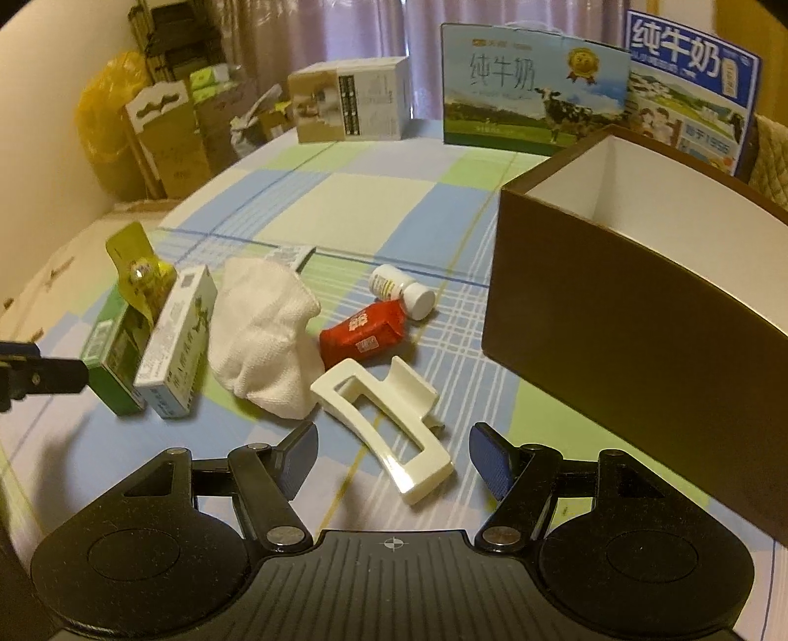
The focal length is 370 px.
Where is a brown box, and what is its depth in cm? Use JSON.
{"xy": [639, 299], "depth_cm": 13.8}
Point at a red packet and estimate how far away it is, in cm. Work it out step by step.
Location: (373, 330)
Opposite edges: (353, 316), (373, 355)
Apparent size = √((373 − 353)² + (355 − 316)²) = 44 px
Physical size ≈ 2.9 cm
Depth = focal length × physical size / apparent size = 370 × 2.9 / 44 = 24.4 cm
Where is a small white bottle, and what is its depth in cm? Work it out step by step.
Location: (389, 283)
Opposite edges: (372, 273), (431, 310)
Apparent size = √((431 − 372)² + (310 − 273)²) = 70 px
Physical size ≈ 5.3 cm
Depth = focal length × physical size / apparent size = 370 × 5.3 / 70 = 28.0 cm
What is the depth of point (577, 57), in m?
0.348
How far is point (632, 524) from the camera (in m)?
0.053
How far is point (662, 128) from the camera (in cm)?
38.0
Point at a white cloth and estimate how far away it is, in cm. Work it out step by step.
Location: (264, 357)
Opposite edges: (254, 402), (286, 267)
Apparent size = √((286 − 254)² + (402 − 267)²) = 139 px
Physical size ≈ 8.2 cm
Depth = focal length × physical size / apparent size = 370 × 8.2 / 139 = 21.8 cm
